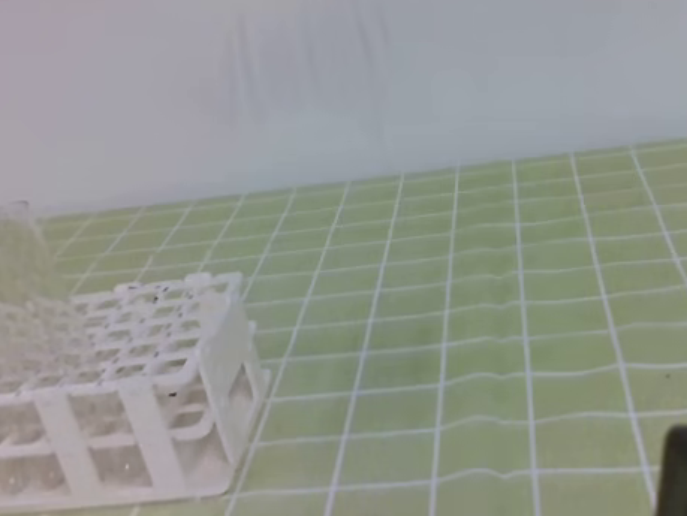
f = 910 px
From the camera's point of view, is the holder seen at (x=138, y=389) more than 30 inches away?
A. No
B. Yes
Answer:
A
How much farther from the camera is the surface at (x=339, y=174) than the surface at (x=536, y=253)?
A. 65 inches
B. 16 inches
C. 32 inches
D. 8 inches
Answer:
D
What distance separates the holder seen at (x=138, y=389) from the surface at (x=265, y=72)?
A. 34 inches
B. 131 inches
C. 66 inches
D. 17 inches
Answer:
D
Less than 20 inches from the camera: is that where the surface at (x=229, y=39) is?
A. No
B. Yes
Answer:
A
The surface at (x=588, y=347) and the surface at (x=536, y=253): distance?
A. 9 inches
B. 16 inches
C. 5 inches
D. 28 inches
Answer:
C
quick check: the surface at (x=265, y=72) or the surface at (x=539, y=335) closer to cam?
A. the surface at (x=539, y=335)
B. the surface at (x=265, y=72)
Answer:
A
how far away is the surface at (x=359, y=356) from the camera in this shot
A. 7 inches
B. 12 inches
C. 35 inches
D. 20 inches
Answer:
D
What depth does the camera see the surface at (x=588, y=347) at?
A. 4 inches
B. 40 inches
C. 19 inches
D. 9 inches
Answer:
C
